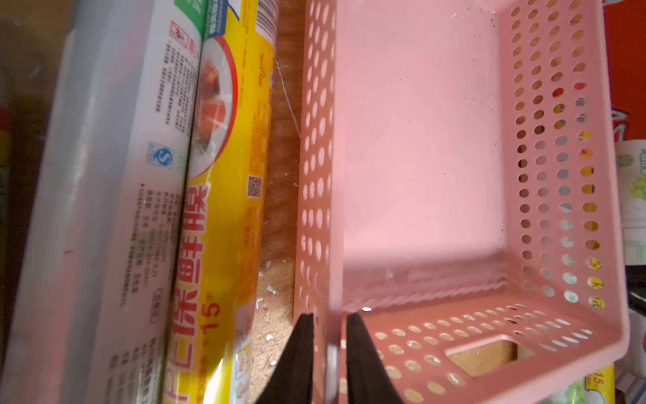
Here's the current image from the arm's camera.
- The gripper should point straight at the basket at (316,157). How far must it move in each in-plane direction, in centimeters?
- left: 0.5 cm and up: 5.1 cm
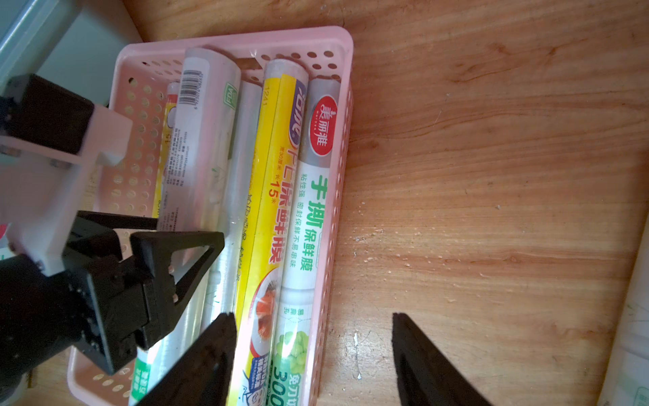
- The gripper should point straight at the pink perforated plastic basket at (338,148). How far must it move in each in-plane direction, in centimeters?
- right: 1.4 cm and up: 4.3 cm
